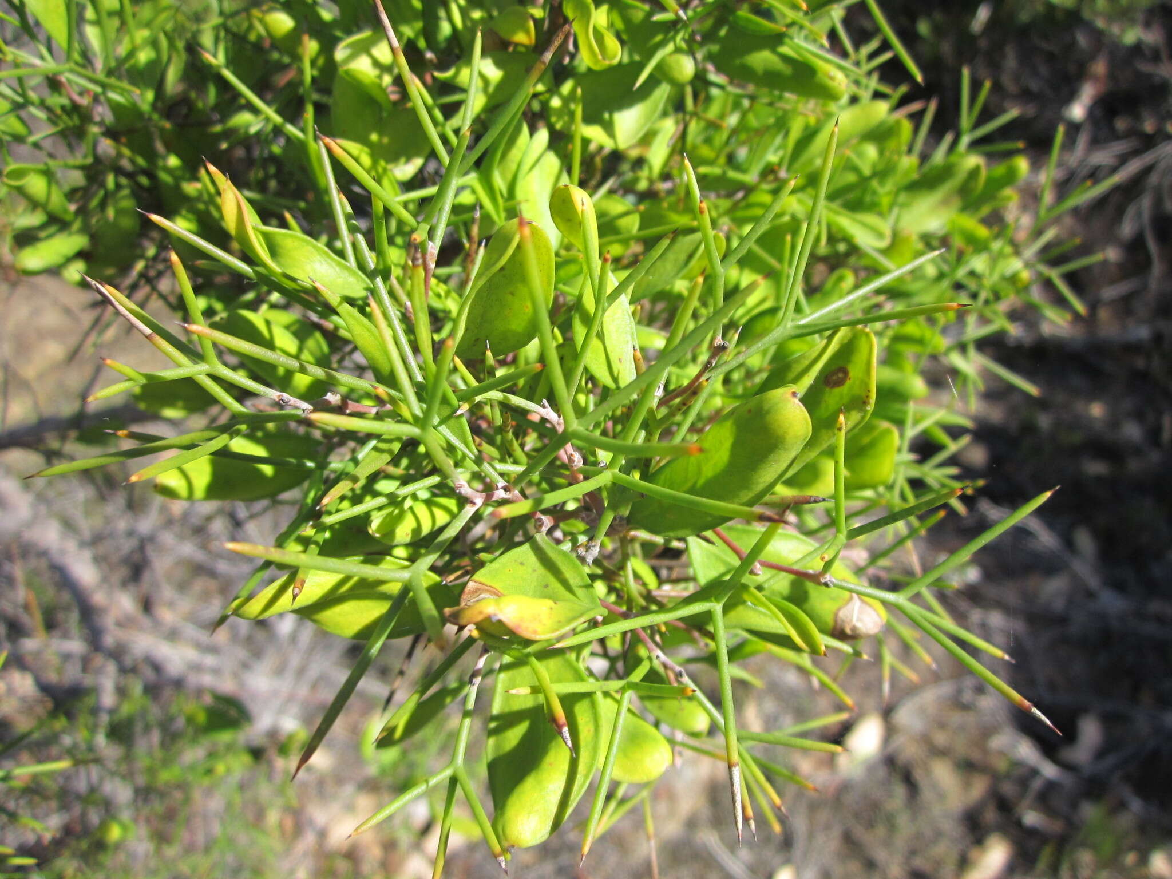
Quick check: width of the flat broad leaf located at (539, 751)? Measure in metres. Approximately 0.014 metres.
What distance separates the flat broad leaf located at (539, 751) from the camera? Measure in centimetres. Approximately 10.2 centimetres.
